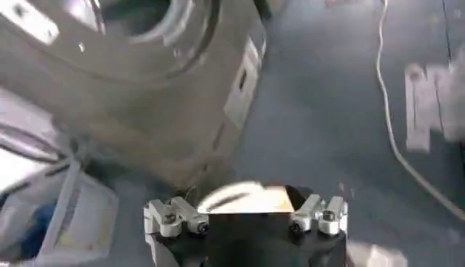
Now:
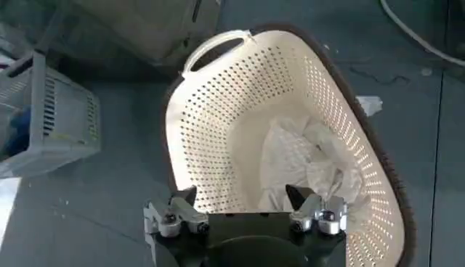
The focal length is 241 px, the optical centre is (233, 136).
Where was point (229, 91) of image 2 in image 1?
hidden
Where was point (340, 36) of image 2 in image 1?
[355, 177]
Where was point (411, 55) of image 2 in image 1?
[433, 210]
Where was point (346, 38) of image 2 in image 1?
[362, 181]
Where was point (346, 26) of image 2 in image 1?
[361, 168]
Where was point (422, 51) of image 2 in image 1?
[445, 208]
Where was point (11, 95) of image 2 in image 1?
[43, 190]
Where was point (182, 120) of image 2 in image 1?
hidden
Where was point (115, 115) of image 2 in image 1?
[130, 218]
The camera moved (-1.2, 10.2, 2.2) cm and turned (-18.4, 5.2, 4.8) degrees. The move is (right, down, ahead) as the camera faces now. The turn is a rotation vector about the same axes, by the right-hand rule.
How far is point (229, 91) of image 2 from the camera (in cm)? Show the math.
In image 1: hidden, so can't triangulate
Depth ≈ 44.3 cm
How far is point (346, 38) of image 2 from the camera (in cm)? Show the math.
In image 1: (362, 181)
Lens distortion: small
Corrected for the turn = (362, 181) rotated by (18.4, -5.2, -4.8) degrees = (335, 93)
Shift in y = 93 - 38 = 55 px
Pixels from centre = 93 - 136 = -43 px
Depth = (focal length · move down - pixels from centre · move ahead) / shift = (241 · 10.2 - (-43) · 2.2) / 55 = (2458.2 - (-94.6)) / 55 = 2552.8 / 55 = 46.4 cm
